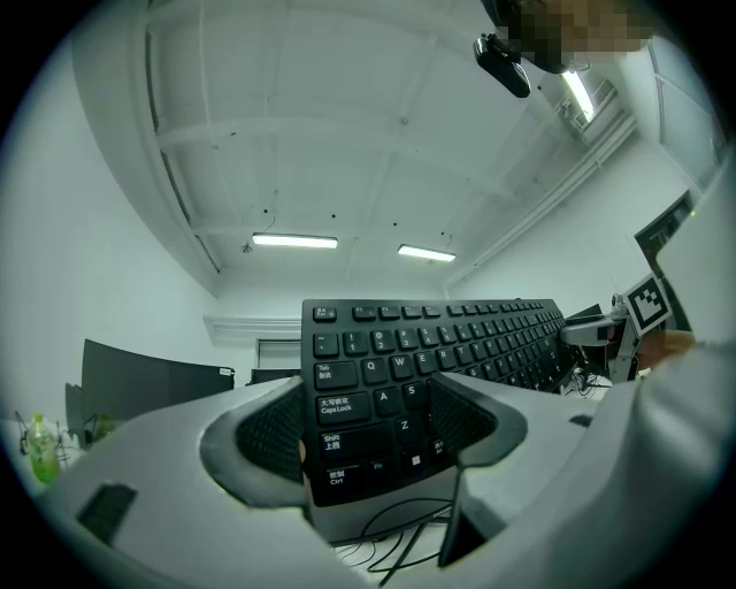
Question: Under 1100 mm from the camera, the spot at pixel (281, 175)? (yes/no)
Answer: no

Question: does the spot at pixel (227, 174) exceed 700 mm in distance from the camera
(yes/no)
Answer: yes

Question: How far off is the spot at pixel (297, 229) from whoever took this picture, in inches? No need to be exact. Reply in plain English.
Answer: From the lens, the spot at pixel (297, 229) is about 108 in away.

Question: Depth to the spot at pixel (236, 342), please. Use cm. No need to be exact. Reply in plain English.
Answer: The spot at pixel (236, 342) sits 288 cm from the camera.

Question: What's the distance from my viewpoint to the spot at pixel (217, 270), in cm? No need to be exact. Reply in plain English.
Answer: Measured from the camera, the spot at pixel (217, 270) is 310 cm away.

